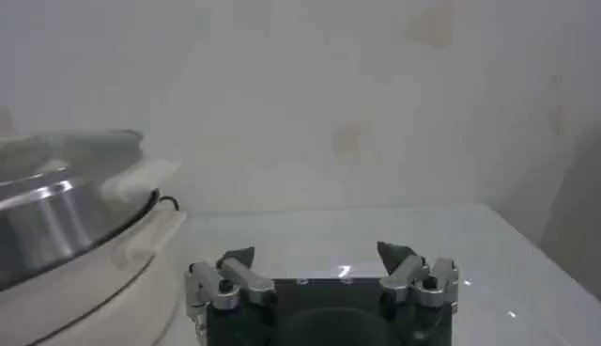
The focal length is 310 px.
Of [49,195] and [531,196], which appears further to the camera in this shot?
[531,196]

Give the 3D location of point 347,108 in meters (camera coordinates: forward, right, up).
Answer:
(0.562, 0.083, 0.126)

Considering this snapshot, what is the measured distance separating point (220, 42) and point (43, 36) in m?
0.334

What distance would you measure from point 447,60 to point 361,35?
0.155 m

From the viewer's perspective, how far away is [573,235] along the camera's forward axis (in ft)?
2.030

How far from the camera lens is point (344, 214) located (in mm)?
591

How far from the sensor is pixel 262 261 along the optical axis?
0.476 meters

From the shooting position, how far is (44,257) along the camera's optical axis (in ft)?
0.777

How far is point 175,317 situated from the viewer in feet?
1.260

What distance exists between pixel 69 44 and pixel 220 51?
11.23 inches

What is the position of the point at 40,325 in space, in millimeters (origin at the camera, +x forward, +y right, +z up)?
(245, -212, -120)

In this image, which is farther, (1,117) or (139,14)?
(1,117)

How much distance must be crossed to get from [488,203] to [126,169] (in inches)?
24.82

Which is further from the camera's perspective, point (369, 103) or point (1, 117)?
point (1, 117)

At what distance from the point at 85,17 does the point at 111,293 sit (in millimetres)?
515

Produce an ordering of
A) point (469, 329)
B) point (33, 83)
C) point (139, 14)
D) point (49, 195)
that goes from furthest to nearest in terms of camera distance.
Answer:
point (33, 83), point (139, 14), point (469, 329), point (49, 195)

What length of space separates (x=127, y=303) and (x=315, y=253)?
0.263 meters

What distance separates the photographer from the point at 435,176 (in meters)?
0.596

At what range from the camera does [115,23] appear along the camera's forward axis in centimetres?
54.2

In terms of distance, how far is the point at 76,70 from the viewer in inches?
22.65

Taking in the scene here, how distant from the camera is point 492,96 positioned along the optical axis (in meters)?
0.539

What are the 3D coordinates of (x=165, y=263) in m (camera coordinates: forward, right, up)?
(0.386, -0.174, -0.109)

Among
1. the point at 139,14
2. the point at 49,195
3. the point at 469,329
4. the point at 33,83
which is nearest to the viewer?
the point at 49,195
